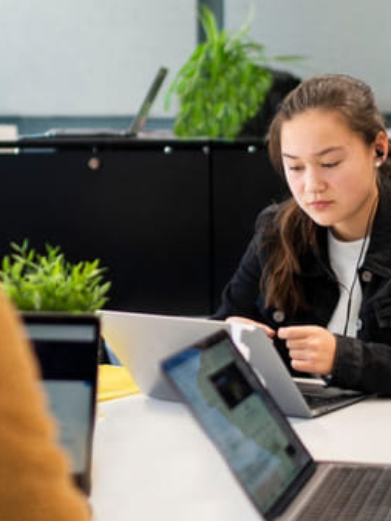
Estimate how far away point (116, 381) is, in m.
1.951
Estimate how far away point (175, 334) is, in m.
1.654
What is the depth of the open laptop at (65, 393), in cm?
126.9
